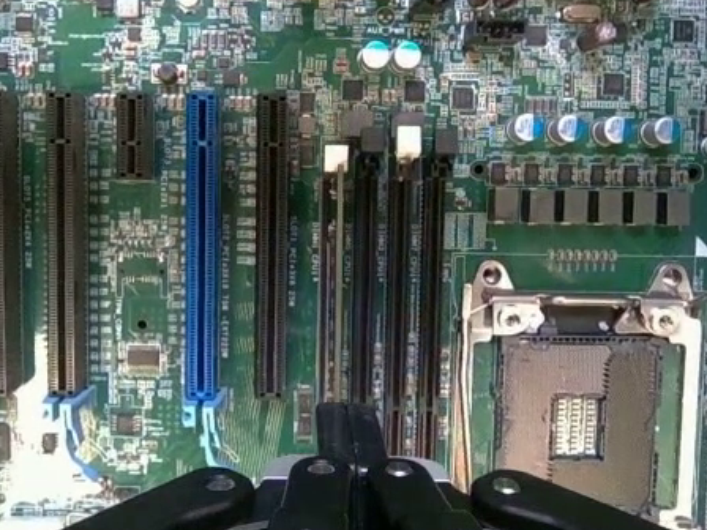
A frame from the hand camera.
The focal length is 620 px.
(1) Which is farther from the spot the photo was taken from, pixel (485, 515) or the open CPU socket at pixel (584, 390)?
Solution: The open CPU socket at pixel (584, 390), I'd say.
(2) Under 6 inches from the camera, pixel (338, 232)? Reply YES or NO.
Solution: NO.
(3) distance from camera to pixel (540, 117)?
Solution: Close to 19.1 centimeters.
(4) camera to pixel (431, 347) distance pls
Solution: Estimated at 19.3 centimeters.
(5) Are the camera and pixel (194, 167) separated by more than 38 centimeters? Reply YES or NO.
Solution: NO.
